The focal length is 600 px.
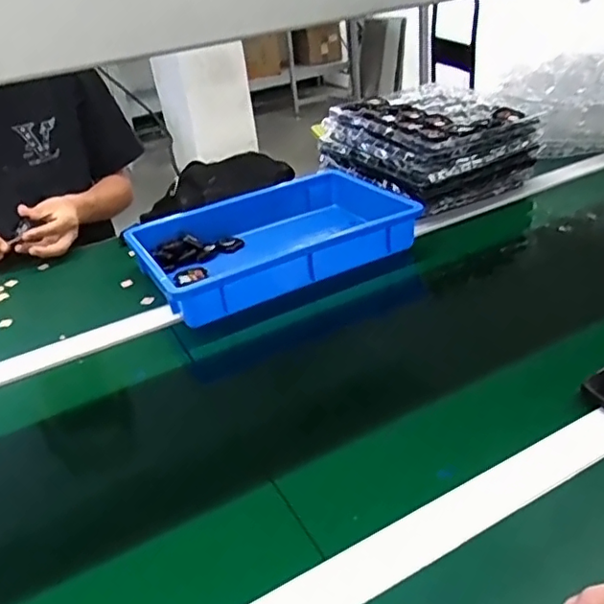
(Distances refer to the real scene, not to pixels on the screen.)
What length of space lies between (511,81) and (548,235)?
0.290 m

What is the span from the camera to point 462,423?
0.555 m

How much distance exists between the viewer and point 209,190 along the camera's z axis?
936 millimetres

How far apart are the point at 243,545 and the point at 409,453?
0.163 m

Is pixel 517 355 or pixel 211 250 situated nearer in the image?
pixel 211 250

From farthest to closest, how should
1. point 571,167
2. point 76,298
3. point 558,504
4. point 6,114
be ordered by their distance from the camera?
point 6,114
point 571,167
point 76,298
point 558,504

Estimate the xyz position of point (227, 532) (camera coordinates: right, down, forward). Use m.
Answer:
(-0.062, 0.191, 0.493)

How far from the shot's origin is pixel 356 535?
46.9 cm

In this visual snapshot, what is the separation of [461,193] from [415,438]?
516 millimetres

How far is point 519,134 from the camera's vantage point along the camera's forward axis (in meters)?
0.927

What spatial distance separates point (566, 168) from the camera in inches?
37.88

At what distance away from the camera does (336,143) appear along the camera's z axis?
3.494 feet

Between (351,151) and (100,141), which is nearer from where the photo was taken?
(351,151)

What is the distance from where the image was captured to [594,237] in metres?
1.165

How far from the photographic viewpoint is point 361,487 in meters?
0.502

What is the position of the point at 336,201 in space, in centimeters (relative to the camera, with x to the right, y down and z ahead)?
(5.8, -17.1, 101.4)

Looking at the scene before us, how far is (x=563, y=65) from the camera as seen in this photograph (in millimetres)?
1097

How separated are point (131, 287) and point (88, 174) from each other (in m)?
0.445

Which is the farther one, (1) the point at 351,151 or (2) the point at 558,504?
(1) the point at 351,151

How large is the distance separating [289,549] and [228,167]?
653mm

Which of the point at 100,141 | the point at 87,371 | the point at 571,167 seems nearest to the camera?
the point at 87,371

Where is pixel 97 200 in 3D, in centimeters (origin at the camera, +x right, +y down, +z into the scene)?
(-37.7, -18.6, 109.6)

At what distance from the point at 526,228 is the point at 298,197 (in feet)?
1.349
